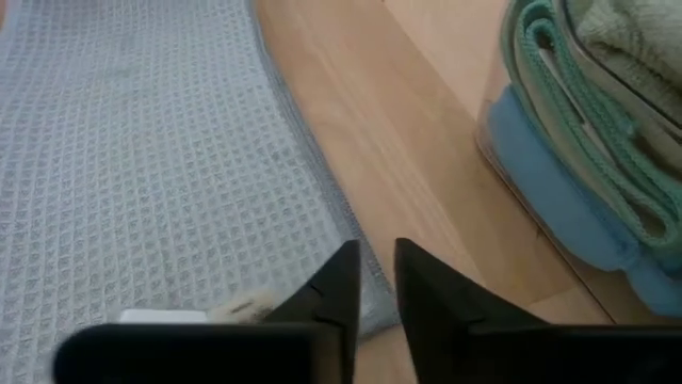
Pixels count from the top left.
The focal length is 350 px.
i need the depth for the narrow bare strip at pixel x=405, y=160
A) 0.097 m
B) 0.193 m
B)

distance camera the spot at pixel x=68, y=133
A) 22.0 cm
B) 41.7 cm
A)

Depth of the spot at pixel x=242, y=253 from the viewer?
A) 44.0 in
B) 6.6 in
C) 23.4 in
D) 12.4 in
B)

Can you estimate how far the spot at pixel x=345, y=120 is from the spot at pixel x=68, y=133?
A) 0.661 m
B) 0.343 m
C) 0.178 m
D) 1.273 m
C)

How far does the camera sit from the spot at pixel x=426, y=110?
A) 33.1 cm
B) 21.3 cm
B)

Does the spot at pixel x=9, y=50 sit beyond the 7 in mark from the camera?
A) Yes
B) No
A)

